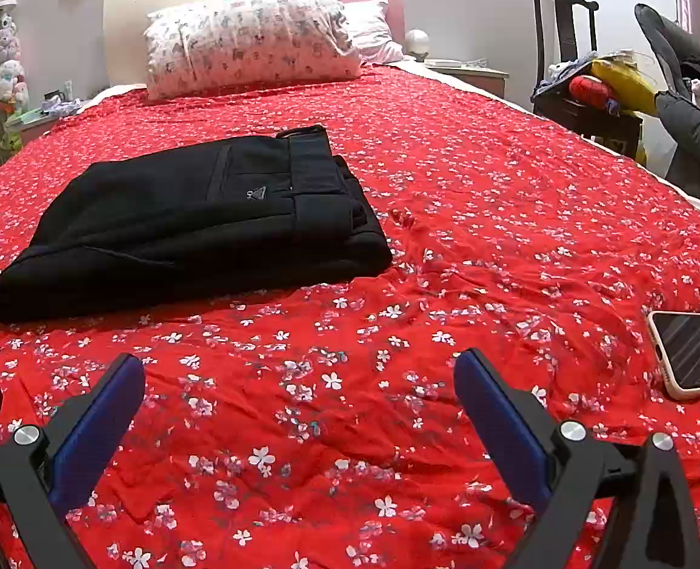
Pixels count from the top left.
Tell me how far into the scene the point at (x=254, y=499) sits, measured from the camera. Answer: 13.5 centimeters.
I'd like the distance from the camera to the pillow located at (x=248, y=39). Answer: 91.7 centimeters.
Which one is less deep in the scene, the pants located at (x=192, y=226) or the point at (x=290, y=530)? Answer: The point at (x=290, y=530).
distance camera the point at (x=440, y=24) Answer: 162.3 centimeters.
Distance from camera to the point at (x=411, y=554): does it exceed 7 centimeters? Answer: Yes.
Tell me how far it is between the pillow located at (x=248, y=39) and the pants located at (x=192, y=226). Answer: 97.9 centimeters.
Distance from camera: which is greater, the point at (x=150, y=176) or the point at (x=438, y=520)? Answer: The point at (x=150, y=176).
